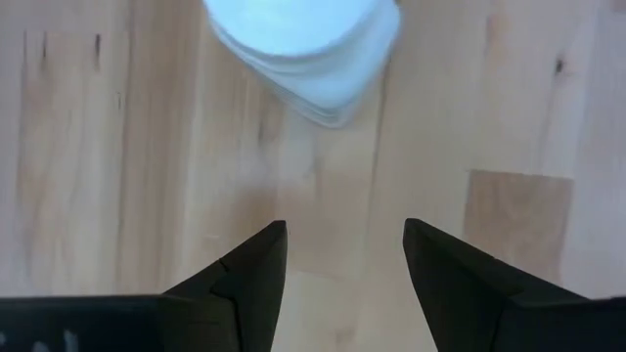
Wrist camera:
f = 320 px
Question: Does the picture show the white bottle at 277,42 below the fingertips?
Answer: no

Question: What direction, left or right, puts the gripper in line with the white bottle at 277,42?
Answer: left

